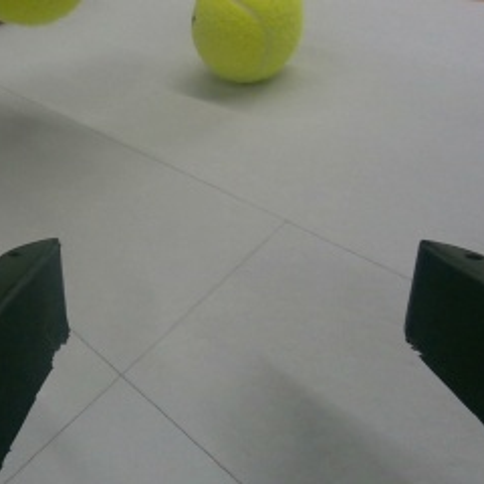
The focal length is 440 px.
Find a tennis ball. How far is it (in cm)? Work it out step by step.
Position in the image: (247, 31)
Edges: (194, 41), (297, 41)
Apparent size = 297 − 194 = 103 px
Actual size ≈ 5.9 cm
Depth = focal length × actual size ÷ apparent size = 440 × 5.9 ÷ 103 = 25.2 cm
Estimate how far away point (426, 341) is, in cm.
8.7
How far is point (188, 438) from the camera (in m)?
0.126
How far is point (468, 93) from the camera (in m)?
0.246
